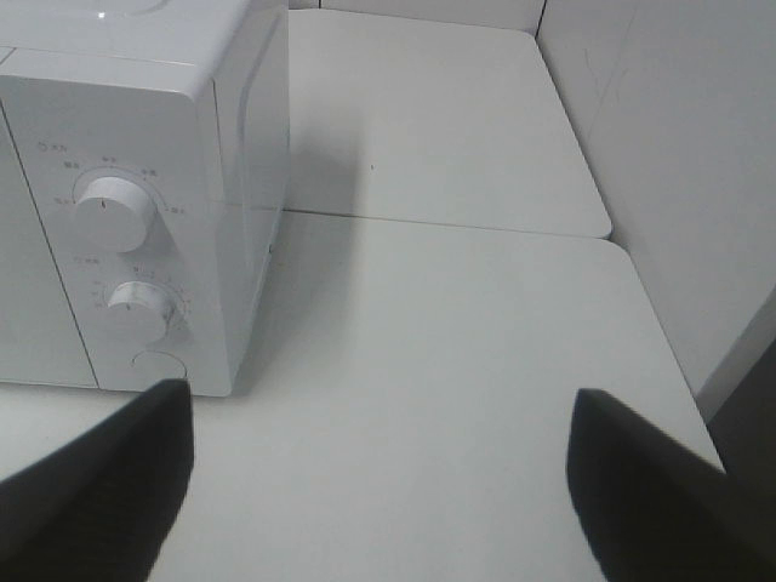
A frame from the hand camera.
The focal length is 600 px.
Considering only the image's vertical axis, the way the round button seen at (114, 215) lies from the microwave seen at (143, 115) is down.
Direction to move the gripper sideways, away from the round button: right.
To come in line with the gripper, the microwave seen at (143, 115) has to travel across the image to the right.
